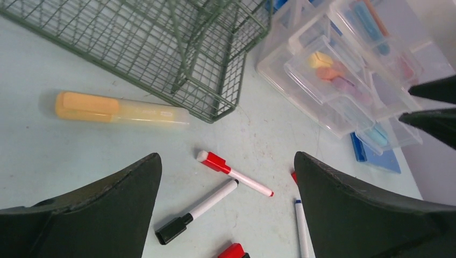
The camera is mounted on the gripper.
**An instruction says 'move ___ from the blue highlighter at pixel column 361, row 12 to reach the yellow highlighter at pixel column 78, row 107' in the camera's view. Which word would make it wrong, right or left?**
Right.

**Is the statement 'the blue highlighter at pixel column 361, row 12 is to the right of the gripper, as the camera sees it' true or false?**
True.

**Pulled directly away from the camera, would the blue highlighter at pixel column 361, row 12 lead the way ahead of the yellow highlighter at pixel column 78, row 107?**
Yes.

